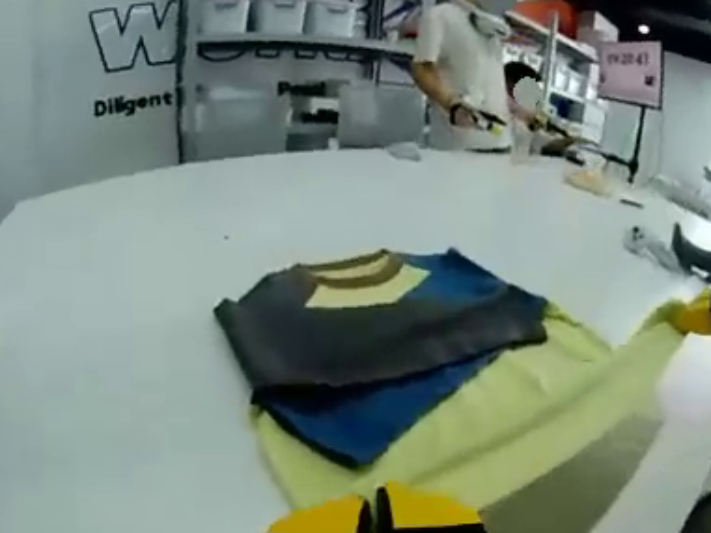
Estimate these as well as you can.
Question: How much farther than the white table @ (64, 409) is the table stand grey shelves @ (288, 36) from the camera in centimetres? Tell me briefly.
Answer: By about 170.5 cm.

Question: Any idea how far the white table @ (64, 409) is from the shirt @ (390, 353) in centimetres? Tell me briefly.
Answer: Looks like 27.9 cm.

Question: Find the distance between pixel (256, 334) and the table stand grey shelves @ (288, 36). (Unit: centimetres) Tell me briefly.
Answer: Roughly 213.7 cm in a straight line.

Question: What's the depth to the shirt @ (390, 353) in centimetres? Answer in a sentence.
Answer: I'd estimate 32.2 cm.

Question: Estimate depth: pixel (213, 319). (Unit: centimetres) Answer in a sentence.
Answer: Its depth is about 36.6 cm.

